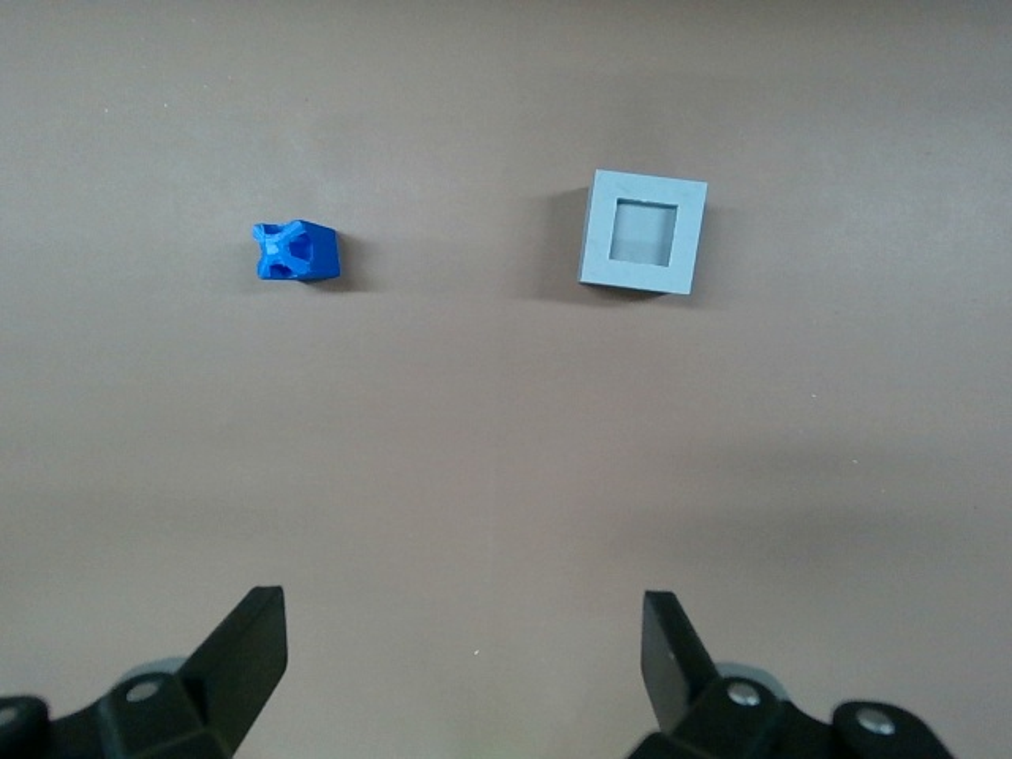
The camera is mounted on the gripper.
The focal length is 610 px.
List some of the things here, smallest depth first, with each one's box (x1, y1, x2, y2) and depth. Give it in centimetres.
light blue square box: [579, 169, 707, 294], 50.5 cm
blue plastic cube: [251, 220, 340, 280], 51.8 cm

